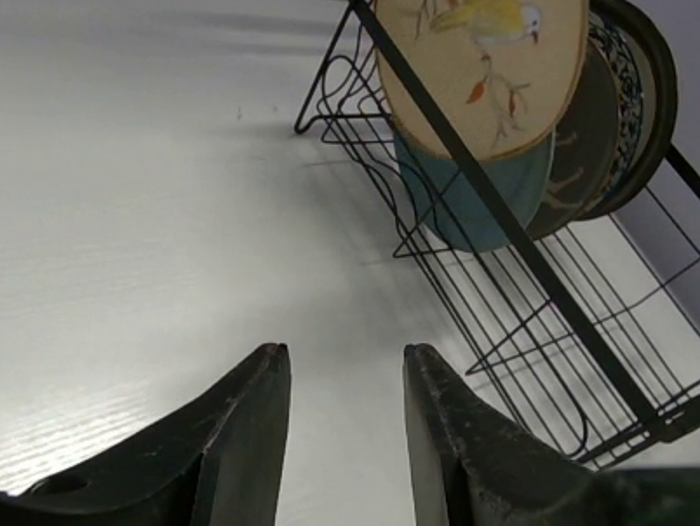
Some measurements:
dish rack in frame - Yes
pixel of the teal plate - [462, 202]
